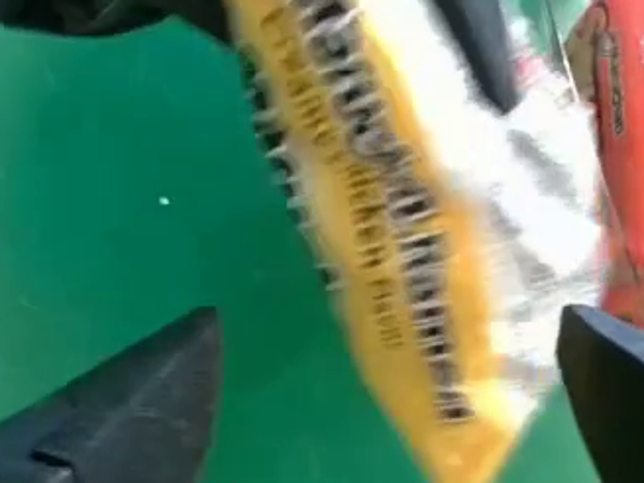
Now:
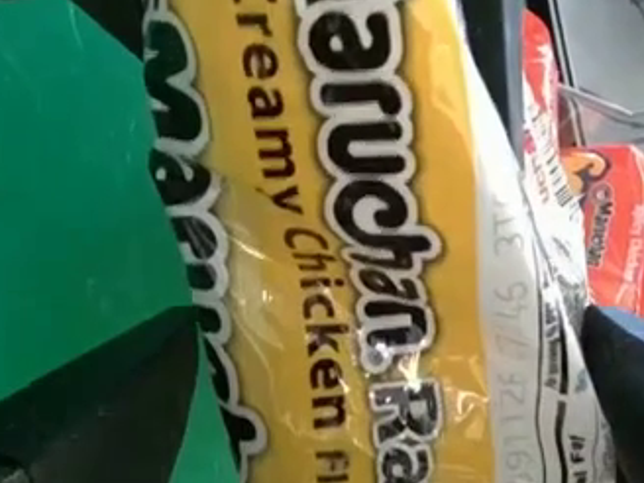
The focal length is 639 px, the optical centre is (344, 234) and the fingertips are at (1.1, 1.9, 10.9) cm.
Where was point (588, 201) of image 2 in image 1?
out of view
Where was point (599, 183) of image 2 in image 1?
out of view
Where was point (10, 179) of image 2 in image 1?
[182, 191]
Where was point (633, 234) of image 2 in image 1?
out of view
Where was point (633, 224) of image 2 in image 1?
out of view
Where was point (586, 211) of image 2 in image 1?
out of view
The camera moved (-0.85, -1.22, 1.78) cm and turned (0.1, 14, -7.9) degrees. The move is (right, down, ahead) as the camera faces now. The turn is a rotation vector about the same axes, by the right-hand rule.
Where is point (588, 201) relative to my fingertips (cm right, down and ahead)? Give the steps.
Same point in image 1: out of view, so can't triangulate
Depth ≈ 29.5 cm
Right of the camera = (x − centre x) × depth / focal length = (588 − 344) × 29.5 / 639 = 11.3 cm
Down from the camera = (y − centre y) × depth / focal length = (201 − 234) × 29.5 / 639 = -1.5 cm
From the fingertips = (right, down, depth) − fingertips = (11.3, -1.5, 29.5) − (1.1, 1.9, 10.9) = (10.2, -3.4, 18.6) cm
Would closing now pinch that exact spot? no
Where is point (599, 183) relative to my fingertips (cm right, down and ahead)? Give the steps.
Same point in image 1: out of view, so can't triangulate
Depth ≈ 29.7 cm
Right of the camera = (x − centre x) × depth / focal length = (599 − 344) × 29.7 / 639 = 11.9 cm
Down from the camera = (y − centre y) × depth / focal length = (183 − 234) × 29.7 / 639 = -2.4 cm
From the fingertips = (right, down, depth) − fingertips = (11.9, -2.4, 29.7) − (1.1, 1.9, 10.9) = (10.8, -4.3, 18.8) cm
Would closing now pinch that exact spot? no
